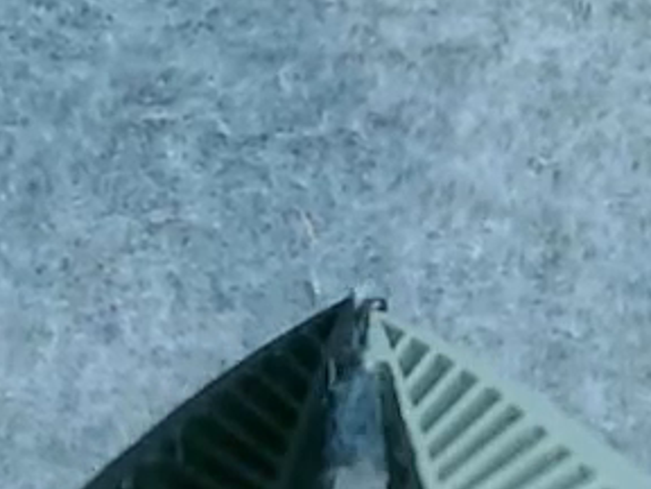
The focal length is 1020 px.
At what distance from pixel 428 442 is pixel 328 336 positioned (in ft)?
0.085

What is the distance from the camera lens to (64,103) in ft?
0.480

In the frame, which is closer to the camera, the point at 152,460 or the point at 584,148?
the point at 152,460

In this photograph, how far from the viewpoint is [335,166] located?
14.2 centimetres

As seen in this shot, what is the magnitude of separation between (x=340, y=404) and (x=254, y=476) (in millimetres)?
21

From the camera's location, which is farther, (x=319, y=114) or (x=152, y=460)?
(x=319, y=114)

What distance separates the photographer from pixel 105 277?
151mm

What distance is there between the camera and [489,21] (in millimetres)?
134

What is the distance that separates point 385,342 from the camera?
12.5cm

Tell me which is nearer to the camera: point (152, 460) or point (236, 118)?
point (152, 460)

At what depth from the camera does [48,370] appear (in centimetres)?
15.6

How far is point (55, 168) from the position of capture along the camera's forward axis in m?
0.149

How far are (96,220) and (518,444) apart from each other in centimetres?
7.5

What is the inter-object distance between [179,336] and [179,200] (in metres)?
0.020

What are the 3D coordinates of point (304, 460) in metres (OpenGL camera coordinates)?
(-0.002, -0.023, -0.110)

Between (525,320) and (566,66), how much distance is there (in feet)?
0.117

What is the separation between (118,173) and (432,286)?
1.86 inches

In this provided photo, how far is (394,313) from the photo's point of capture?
0.145 meters

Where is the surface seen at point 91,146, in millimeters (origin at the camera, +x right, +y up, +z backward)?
(-33, 14, -147)

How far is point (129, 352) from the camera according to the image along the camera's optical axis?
6.03 inches

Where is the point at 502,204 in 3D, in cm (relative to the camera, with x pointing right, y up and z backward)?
(2.4, 0.5, -13.9)
